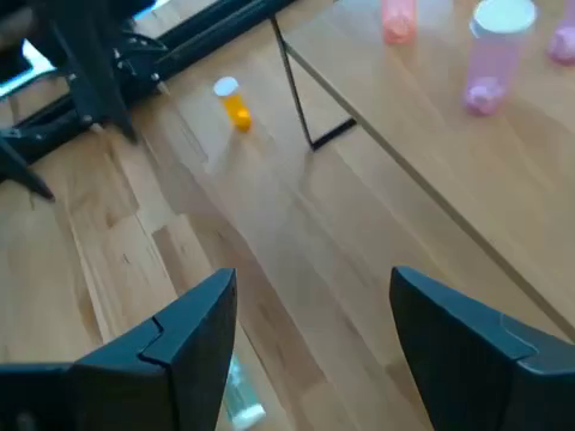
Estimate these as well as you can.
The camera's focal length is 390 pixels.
is point (197,383) closer than 9.8 cm to the camera
Return a boolean.
=> True
Of point (411,262) and point (567,230), which lies nearer to the camera? Use a full sentence.
=> Between point (411,262) and point (567,230), the one closer to the camera is point (567,230).
For point (61,254) and point (433,255), which is farther from the camera? Use a full sentence.
=> Of point (61,254) and point (433,255), the more remote from the camera is point (61,254).
In this picture, how far from the camera is point (291,235)? Use a full sentence.
=> The camera sees point (291,235) at a depth of 39.2 cm.
Estimate the camera's range to point (100,159). Use a full sentence.
=> The camera is separated from point (100,159) by 50.6 cm.
how far between point (567,230) and point (100,159)
Use a full sentence.
=> Between point (567,230) and point (100,159), the distance is 50.3 cm.
